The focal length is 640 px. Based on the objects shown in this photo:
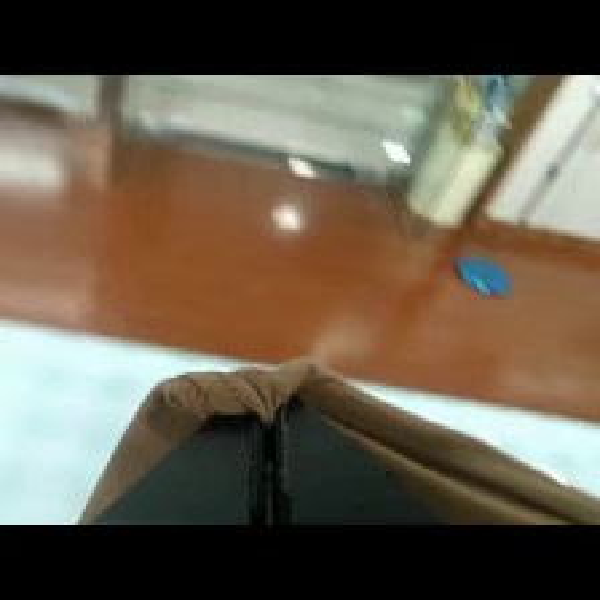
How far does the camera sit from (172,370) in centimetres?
82.2

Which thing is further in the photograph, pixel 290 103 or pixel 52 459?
pixel 290 103

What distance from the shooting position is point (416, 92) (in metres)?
1.380

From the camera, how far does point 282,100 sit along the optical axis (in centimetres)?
136.0

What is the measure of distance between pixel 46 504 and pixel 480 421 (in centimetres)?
57.7

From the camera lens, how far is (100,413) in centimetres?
74.3

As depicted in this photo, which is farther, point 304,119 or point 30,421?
point 304,119

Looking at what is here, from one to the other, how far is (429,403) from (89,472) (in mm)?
469

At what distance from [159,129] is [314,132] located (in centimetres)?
33.5

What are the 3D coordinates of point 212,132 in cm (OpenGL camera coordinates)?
(-14.4, 38.4, -138.7)

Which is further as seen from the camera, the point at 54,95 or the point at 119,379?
the point at 54,95

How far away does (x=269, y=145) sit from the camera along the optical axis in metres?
1.419

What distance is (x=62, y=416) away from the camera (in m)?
0.726

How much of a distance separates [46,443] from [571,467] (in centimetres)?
67.9

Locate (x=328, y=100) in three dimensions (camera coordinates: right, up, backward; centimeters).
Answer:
(10.4, 45.1, -137.9)

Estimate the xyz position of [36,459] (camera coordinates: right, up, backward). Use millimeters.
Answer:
(-254, -156, -672)

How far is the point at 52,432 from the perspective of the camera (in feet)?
2.317

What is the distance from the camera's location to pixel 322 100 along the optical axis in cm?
137.7

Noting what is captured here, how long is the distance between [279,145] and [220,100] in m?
0.165

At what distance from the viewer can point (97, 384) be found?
2.543 feet

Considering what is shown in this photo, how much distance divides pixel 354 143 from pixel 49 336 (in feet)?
2.867
